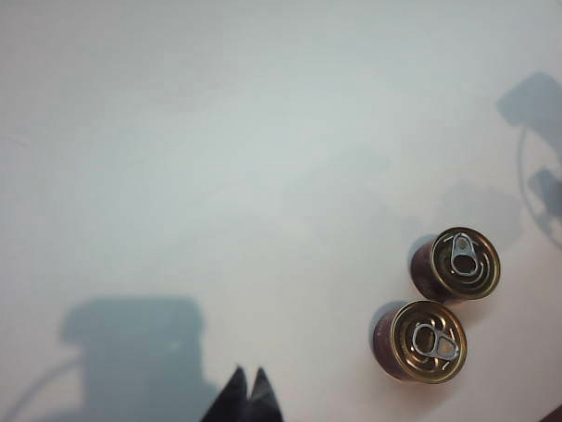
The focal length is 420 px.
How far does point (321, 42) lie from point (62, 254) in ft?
0.952

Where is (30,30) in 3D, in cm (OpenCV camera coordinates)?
(-21.1, -15.2, 36.1)

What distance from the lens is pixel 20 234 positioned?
301 mm

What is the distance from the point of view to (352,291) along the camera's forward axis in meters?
0.321

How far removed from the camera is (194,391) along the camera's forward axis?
28.1 cm

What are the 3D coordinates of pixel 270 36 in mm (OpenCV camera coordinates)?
(-9, -163, 396)

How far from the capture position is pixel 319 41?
1.320 feet

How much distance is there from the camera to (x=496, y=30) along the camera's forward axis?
1.452 feet

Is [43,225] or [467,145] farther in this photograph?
[467,145]

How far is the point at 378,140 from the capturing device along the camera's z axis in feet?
1.223

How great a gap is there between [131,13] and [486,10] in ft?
1.187

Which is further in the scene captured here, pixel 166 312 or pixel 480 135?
pixel 480 135

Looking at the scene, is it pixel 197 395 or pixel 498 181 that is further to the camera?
pixel 498 181

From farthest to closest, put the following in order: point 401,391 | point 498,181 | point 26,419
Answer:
point 498,181 → point 401,391 → point 26,419

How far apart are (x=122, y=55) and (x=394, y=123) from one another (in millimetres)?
245

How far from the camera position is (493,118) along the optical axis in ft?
1.315

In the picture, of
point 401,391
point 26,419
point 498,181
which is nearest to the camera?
point 26,419

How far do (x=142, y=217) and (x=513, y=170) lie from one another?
326mm

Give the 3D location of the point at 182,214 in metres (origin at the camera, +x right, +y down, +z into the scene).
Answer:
(-0.075, 0.003, 0.323)

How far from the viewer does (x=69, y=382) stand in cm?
27.3

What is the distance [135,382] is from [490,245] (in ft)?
0.877

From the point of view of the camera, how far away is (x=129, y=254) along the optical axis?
30.7 cm

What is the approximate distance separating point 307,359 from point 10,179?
0.253 metres
